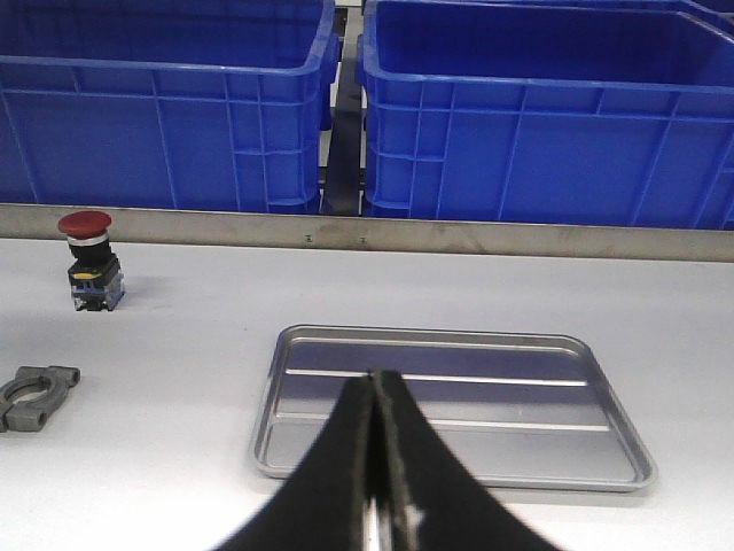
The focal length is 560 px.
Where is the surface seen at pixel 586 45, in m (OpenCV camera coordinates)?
(0.302, -0.294, 0.773)

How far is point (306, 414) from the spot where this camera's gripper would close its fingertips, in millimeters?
263

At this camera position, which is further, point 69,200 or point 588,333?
point 69,200

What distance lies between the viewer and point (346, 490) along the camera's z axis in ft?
0.241

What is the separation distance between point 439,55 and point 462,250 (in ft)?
1.094

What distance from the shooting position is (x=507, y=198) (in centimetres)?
57.2

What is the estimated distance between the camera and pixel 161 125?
52.7cm

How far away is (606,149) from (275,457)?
41.0 centimetres

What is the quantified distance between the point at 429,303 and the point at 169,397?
230mm

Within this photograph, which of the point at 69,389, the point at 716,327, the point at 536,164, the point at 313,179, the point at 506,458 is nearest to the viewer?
the point at 506,458

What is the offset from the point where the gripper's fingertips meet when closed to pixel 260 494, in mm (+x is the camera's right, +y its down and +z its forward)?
(-60, 97, 200)

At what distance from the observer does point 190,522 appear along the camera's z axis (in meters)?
0.299

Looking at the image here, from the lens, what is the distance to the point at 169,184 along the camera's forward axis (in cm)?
56.6

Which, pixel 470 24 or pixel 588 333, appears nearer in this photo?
pixel 588 333

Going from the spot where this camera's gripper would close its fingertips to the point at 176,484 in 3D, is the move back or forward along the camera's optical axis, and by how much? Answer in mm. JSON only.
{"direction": "forward", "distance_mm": 204}

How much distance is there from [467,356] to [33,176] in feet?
1.487

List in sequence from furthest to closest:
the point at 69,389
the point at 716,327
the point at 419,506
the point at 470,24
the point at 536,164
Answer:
the point at 470,24
the point at 536,164
the point at 716,327
the point at 69,389
the point at 419,506

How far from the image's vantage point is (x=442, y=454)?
3.26 inches

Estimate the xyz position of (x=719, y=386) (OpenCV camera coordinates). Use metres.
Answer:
(0.261, 0.091, 0.417)

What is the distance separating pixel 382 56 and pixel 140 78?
0.367 metres

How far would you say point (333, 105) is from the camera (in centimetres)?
84.2

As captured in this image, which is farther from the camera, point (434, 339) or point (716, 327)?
point (716, 327)

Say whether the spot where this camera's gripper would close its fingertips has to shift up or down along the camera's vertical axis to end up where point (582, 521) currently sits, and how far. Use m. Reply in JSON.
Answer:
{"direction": "down", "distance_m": 0.109}

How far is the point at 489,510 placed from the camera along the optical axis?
69 mm

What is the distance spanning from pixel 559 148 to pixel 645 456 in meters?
0.298

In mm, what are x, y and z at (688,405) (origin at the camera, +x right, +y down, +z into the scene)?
(226, 100, 397)

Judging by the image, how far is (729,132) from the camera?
0.521 meters
